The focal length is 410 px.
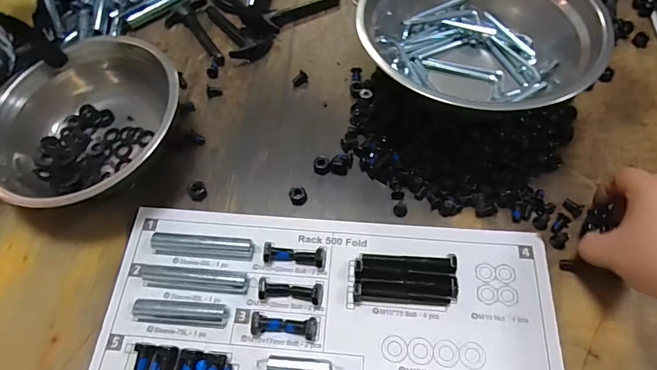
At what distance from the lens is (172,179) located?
16.06 inches

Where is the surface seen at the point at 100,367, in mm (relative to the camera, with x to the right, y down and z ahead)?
(-181, 145, 328)

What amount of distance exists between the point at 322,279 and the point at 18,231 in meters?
0.29

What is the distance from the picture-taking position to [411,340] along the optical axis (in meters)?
0.33

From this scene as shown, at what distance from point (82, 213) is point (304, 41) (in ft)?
1.00

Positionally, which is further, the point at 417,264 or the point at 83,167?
the point at 83,167

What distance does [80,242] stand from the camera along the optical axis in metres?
0.39

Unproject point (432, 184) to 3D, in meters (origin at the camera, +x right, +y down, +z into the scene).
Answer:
(0.098, -0.001, 0.389)

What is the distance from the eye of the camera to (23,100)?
401mm

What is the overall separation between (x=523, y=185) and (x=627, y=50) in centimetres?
24.6

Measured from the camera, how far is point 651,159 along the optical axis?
1.360 feet

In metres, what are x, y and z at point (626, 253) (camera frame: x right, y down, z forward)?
(0.221, 0.051, 0.305)

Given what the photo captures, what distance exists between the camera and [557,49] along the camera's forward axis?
39.8 centimetres

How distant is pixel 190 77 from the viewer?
47.3 cm

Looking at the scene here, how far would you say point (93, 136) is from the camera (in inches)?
17.03

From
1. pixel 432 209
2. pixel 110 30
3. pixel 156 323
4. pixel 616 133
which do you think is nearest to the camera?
pixel 156 323

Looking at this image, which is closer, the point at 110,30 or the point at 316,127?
the point at 316,127

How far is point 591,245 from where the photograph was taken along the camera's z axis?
33.2 cm

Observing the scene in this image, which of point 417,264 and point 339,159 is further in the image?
point 339,159

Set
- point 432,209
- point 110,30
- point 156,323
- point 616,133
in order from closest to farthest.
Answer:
point 156,323 → point 432,209 → point 616,133 → point 110,30

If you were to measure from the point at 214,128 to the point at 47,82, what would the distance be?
0.550ft

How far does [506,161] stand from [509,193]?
32mm

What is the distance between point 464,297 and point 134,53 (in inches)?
14.77
